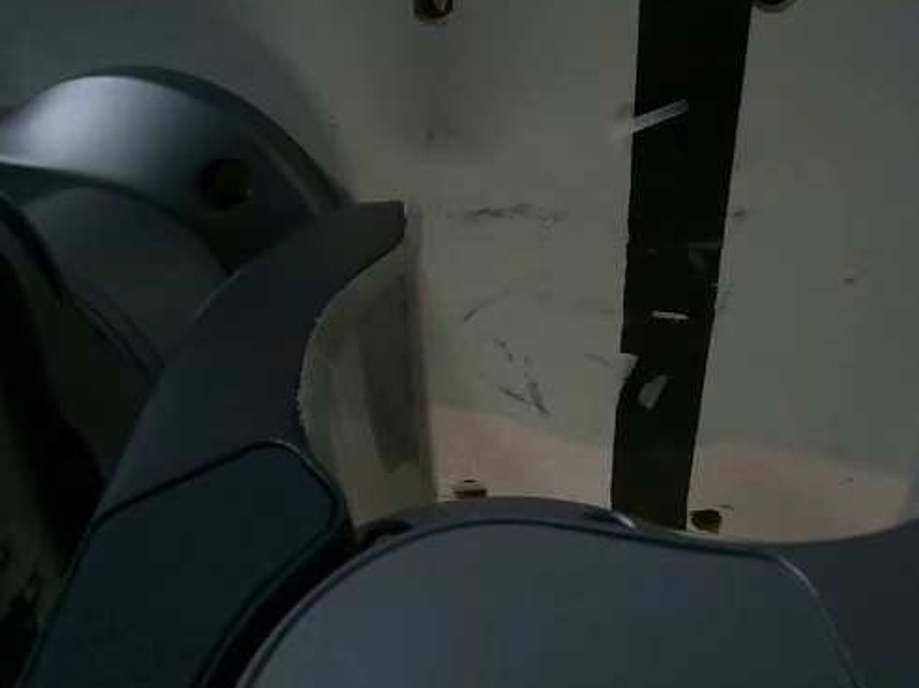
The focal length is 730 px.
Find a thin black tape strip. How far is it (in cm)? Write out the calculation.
Pixel: (682, 223)
Edges: (628, 218), (723, 228)
Size in the image = sqrt((723 - 628)**2 + (228 - 218)**2) = 96 px
True size ~ 2.0 cm
Distance = focal length * true size / size in the image = 730 * 2.0 / 96 = 15.2 cm
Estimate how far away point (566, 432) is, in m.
0.197
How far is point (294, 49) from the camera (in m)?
0.164
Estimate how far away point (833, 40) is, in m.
0.135
